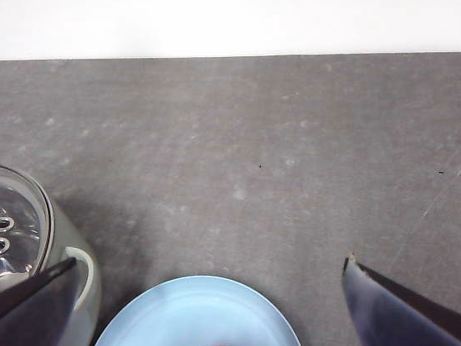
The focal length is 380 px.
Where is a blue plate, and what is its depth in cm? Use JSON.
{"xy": [186, 315], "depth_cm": 38.5}
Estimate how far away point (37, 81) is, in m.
0.730
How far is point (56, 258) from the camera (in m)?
0.303
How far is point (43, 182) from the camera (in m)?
0.544
